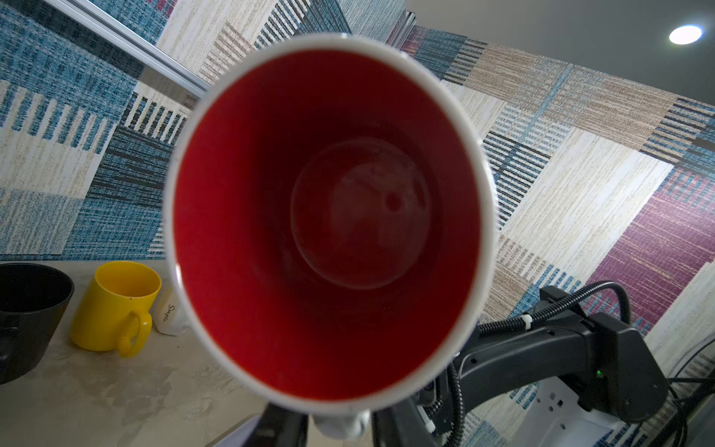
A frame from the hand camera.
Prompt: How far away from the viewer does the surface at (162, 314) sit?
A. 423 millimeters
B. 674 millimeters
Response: A

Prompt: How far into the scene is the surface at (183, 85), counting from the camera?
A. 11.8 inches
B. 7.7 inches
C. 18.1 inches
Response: C

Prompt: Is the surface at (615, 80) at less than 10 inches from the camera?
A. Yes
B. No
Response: B

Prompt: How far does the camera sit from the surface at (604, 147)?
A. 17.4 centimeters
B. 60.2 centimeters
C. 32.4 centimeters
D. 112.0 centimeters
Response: B

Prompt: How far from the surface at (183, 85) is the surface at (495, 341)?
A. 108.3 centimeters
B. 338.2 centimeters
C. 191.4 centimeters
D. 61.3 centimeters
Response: D

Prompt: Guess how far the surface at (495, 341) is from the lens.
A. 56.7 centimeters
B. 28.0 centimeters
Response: B

